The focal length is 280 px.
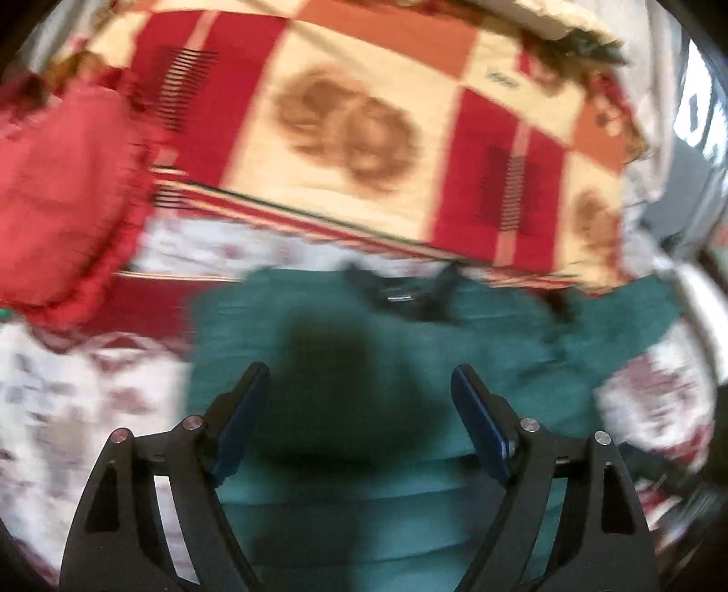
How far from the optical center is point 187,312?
30.4 cm

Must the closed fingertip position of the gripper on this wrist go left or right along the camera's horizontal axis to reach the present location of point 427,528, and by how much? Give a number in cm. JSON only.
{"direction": "right", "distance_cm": 4.8}

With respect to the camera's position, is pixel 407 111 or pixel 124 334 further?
pixel 407 111

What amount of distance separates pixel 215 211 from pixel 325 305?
187 millimetres

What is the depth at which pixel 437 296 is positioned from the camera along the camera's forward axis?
351 mm

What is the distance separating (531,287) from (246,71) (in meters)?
0.559

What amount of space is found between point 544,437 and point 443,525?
146 mm

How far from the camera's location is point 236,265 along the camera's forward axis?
343 mm

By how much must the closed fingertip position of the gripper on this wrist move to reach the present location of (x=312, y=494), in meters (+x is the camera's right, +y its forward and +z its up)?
(-0.033, 0.028, -0.101)

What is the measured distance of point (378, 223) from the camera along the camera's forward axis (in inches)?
13.93

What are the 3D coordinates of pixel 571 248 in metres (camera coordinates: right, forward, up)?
(0.402, 0.418, 0.094)

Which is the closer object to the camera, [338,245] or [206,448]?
[206,448]

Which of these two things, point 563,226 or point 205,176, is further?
point 563,226

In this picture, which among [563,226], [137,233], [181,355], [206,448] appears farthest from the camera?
[563,226]

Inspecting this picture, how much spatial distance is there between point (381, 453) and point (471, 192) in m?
0.357

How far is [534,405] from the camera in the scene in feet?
0.775

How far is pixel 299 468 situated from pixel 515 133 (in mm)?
520

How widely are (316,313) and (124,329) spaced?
0.845ft

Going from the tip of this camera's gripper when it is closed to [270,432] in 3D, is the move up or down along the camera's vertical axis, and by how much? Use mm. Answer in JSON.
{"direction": "down", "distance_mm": 66}

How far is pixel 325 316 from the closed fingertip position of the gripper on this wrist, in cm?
16.3

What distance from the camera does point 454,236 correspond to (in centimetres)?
37.6

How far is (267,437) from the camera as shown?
183 mm

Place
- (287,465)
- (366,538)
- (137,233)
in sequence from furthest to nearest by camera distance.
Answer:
(137,233)
(287,465)
(366,538)

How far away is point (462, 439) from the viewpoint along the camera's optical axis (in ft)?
0.656

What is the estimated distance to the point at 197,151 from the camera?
0.912 feet

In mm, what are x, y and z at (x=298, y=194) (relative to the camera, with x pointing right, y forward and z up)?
(-78, 328, 130)

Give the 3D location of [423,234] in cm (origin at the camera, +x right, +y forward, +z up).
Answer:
(8.6, 36.7, 8.7)
